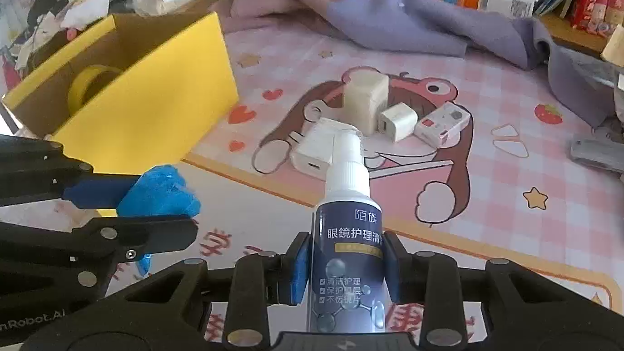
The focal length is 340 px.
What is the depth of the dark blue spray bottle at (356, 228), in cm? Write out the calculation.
True span ≈ 2.7 cm
Endpoints: (313, 228), (382, 228)
Span in the image = 382 − 313 = 69 px
Distance from the camera = focal length × true span ÷ span in the image = 340 × 2.7 ÷ 69 = 13.3 cm
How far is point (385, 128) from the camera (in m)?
0.331
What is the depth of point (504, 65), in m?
0.423
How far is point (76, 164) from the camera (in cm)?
13.0
